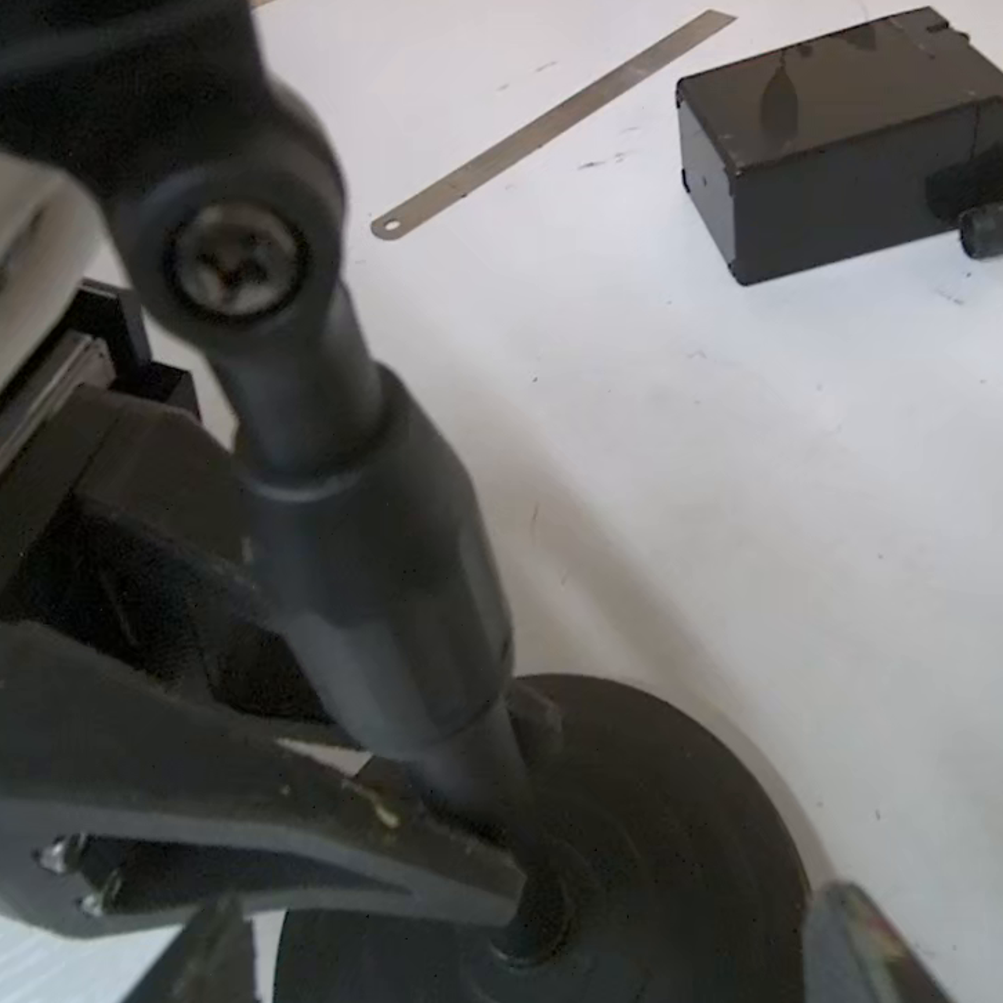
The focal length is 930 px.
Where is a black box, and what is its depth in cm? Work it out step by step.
Pixel: (847, 140)
Opposite edges: (827, 36), (883, 248)
Span in the image = sqrt((883 - 827)**2 + (248 - 36)**2) = 219 px
Physical span ~ 7.8 cm
Depth = focal length * physical span / span in the image = 930 * 7.8 / 219 = 33.1 cm
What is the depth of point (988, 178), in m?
0.323
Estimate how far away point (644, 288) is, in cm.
34.5
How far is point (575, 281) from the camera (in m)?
0.354
